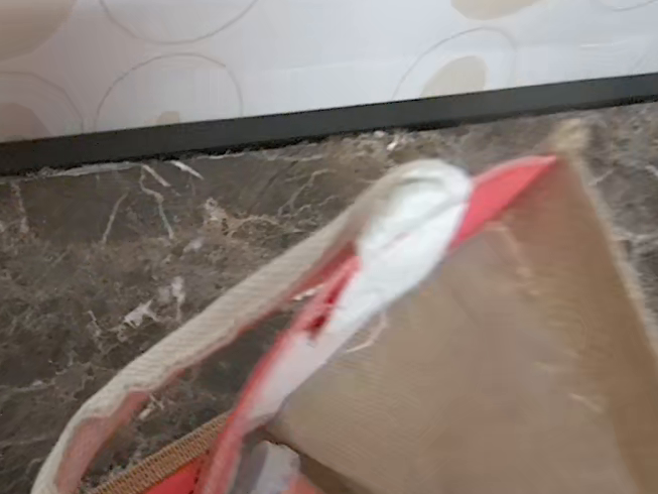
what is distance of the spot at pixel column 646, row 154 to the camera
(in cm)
57.6 centimeters.
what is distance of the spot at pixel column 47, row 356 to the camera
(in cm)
35.3 centimeters.
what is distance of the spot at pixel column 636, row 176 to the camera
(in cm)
56.2 centimeters.
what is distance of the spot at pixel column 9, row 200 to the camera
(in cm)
38.6 centimeters.
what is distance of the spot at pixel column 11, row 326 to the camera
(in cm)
35.4 centimeters.
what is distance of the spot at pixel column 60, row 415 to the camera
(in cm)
34.2 centimeters.
